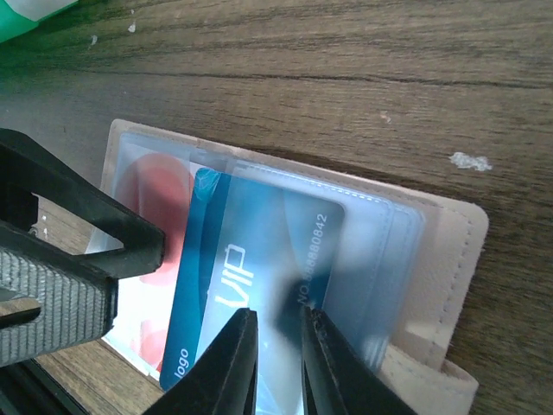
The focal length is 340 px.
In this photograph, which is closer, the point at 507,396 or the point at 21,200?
the point at 507,396

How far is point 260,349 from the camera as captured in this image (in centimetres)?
10.6

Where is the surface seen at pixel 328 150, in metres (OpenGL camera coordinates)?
(0.017, 0.018, -0.107)

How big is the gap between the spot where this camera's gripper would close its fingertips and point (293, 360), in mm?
13

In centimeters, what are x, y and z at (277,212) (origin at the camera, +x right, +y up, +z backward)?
(0.1, -0.1, -10.2)

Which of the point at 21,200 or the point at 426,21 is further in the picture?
the point at 21,200

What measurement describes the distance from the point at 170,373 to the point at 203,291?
37 millimetres

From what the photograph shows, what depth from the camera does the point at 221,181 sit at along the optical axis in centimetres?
11.3

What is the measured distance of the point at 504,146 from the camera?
8.2cm

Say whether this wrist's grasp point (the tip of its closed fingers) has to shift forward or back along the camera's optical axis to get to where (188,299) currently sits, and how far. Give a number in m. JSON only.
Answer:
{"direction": "forward", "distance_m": 0.025}

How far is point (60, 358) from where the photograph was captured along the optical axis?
196mm

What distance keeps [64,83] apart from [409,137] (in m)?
0.198

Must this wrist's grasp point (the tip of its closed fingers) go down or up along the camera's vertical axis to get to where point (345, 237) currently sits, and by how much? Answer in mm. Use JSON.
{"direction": "up", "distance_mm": 26}

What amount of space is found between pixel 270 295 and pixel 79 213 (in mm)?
75

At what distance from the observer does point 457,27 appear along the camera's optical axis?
8.7 cm

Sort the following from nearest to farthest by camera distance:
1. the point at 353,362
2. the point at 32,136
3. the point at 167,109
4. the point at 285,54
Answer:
1. the point at 353,362
2. the point at 285,54
3. the point at 167,109
4. the point at 32,136

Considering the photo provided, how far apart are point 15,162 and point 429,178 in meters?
0.137

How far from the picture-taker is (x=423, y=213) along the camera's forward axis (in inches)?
3.40

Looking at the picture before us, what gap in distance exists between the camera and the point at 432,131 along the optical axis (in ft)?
0.297

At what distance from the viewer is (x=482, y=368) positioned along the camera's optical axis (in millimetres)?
84

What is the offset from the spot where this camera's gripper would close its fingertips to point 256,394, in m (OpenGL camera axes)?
(-0.007, -0.020, -0.003)

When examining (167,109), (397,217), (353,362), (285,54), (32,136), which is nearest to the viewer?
(353,362)

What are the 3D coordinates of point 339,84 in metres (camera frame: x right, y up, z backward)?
(0.020, 0.038, -0.105)

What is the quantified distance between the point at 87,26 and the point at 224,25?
0.102 metres

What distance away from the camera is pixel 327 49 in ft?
0.351

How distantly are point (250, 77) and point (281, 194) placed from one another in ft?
0.164
